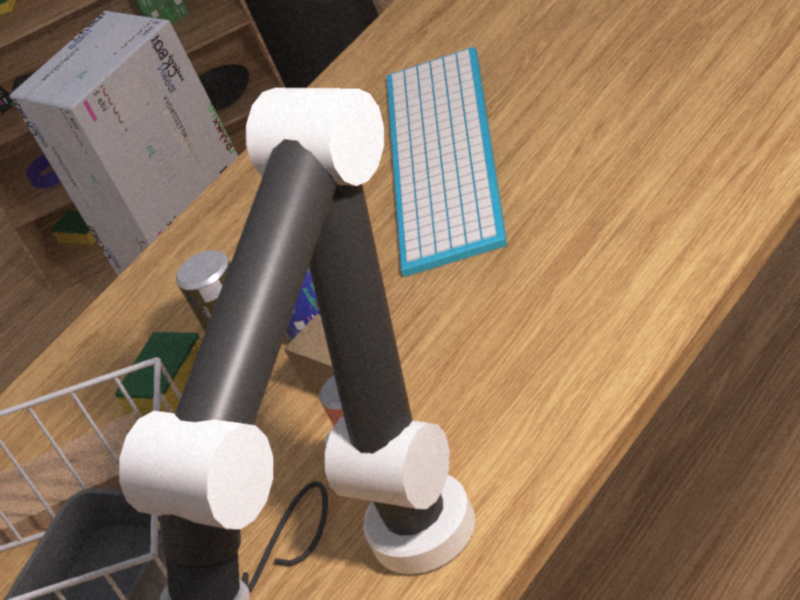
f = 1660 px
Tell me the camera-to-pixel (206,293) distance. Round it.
around 1.9 m
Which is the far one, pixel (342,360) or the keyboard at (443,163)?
the keyboard at (443,163)
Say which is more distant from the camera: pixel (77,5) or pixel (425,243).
pixel (77,5)
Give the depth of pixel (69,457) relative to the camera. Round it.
around 1.9 m
